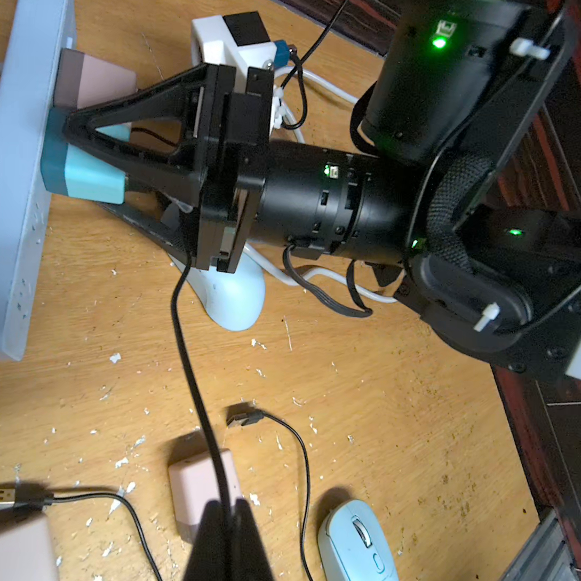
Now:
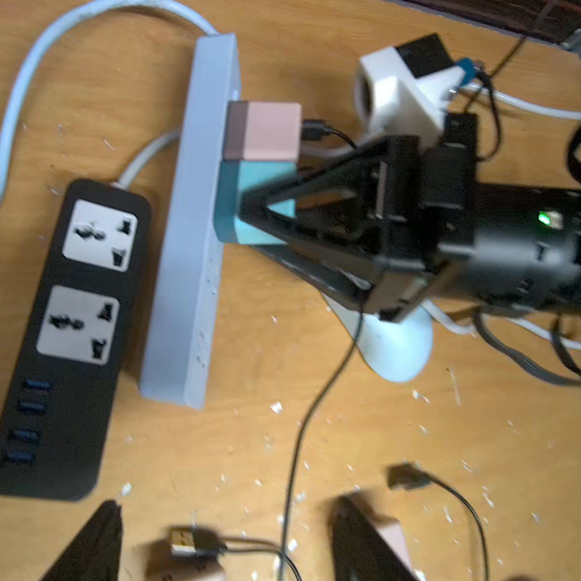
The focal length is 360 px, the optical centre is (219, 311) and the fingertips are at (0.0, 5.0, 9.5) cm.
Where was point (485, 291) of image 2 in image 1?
[291, 233]
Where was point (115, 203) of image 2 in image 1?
out of view
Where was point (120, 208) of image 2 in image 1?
out of view
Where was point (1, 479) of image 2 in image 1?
out of view
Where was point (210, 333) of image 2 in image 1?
[34, 282]
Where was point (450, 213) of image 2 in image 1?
[248, 148]
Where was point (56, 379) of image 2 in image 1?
out of view
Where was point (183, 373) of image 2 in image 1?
[0, 321]
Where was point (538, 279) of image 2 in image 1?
[324, 221]
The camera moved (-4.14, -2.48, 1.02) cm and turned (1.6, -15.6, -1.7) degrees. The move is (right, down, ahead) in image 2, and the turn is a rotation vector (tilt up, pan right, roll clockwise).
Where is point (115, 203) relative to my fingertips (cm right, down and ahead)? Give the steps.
In image 1: out of view, so can't triangulate
Depth by eye ~ 20.7 cm
Right of the camera ~ -6.0 cm
Down from the camera ~ -5.9 cm
From the fingertips = (right, down, depth) - fingertips = (-6.0, -5.9, 20.7) - (0.0, 5.0, 9.5) = (-6.0, -10.9, 11.2) cm
Between the fingers? no
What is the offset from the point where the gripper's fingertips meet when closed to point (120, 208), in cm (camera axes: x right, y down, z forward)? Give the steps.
In image 1: out of view, so can't triangulate
Depth by eye ~ 20.7 cm
Right of the camera ~ -5.7 cm
Down from the camera ~ -5.6 cm
From the fingertips = (right, down, depth) - fingertips = (-5.7, -5.6, 20.7) - (0.0, 5.0, 9.5) = (-5.7, -10.6, 11.2) cm
Between the fingers? no
